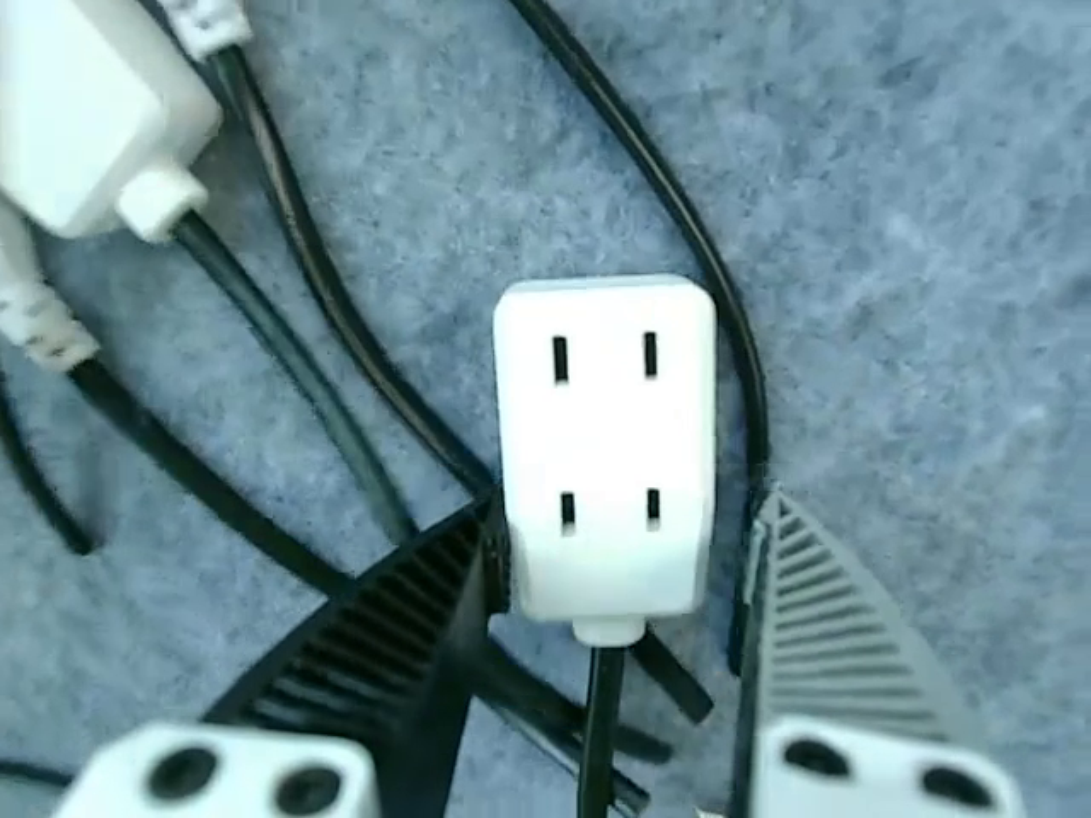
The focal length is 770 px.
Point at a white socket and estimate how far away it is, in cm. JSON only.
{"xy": [604, 454], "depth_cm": 11.0}
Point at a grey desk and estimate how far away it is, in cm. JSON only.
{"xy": [921, 205], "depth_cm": 10.9}
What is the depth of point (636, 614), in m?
0.12
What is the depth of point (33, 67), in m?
0.10
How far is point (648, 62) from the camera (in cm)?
10.8
